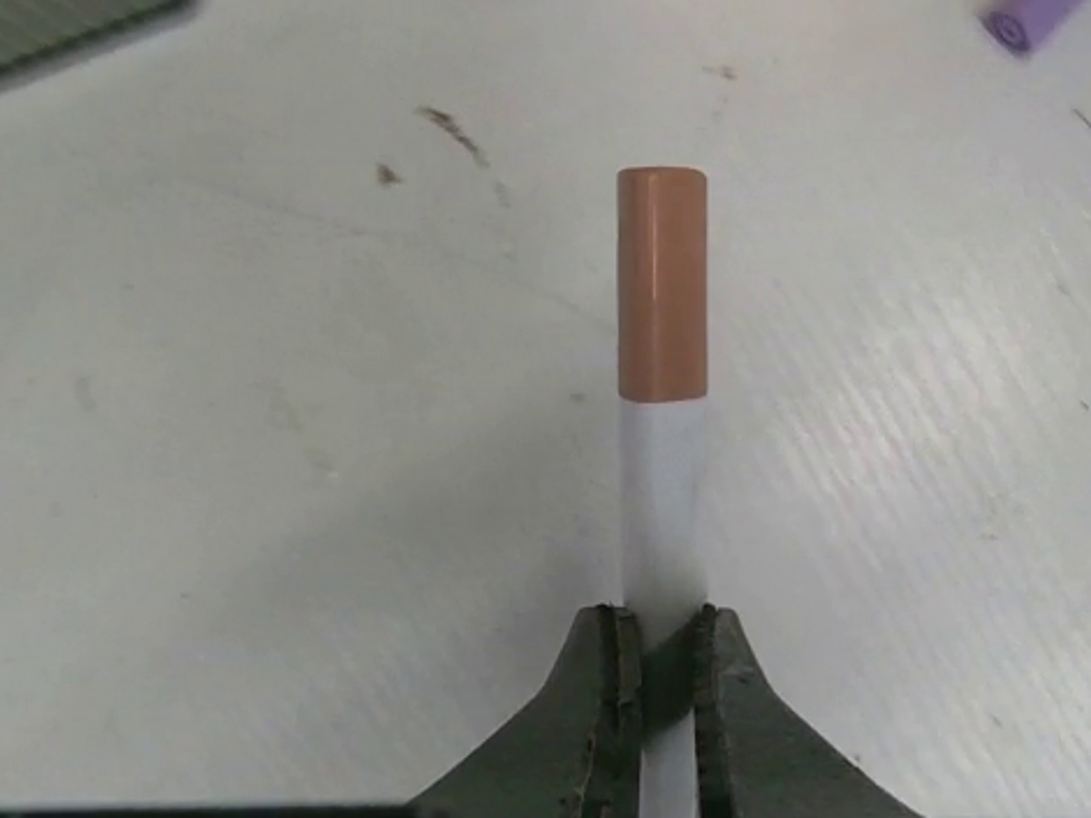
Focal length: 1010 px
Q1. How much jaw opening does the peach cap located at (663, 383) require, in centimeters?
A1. 1.1 centimeters

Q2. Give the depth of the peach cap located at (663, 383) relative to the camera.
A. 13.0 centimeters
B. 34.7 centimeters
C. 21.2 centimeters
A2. A

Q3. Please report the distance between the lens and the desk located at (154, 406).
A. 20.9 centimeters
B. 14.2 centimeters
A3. A

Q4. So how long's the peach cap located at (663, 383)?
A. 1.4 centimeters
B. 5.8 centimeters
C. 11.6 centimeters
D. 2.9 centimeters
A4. D

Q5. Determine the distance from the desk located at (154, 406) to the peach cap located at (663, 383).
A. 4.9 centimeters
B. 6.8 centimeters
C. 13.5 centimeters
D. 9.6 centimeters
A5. C

